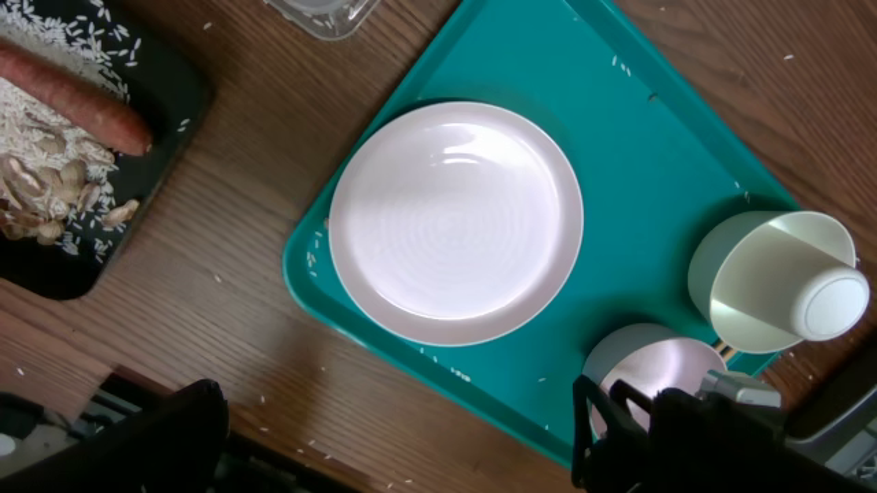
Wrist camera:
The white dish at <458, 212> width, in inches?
Something like 7.5 in.

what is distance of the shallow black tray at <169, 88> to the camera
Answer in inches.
The depth is 11.1 in.

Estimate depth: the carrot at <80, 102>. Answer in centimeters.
25.8 cm.

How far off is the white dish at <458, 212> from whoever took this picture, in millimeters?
Around 337 mm.

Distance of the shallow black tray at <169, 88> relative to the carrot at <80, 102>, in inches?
approx 1.9 in

